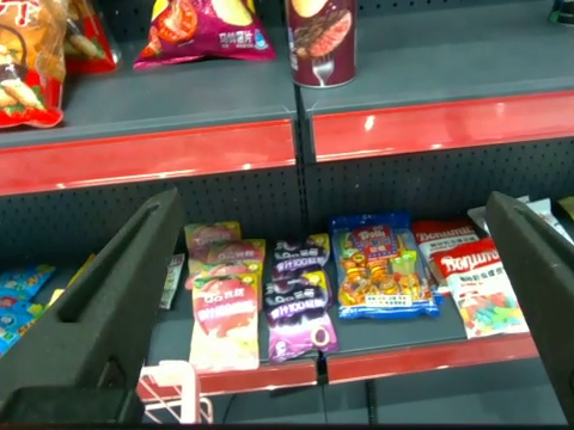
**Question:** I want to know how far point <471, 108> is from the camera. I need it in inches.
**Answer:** 12.8 inches

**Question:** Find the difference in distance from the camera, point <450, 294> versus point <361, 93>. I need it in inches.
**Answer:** 12.0 inches

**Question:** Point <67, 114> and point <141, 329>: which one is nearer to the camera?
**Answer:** Point <141, 329>

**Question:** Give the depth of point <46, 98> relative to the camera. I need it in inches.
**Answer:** 14.5 inches

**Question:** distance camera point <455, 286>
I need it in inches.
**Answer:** 25.2 inches

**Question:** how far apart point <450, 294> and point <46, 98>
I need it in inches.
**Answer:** 24.7 inches

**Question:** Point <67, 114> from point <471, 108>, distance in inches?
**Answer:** 14.7 inches

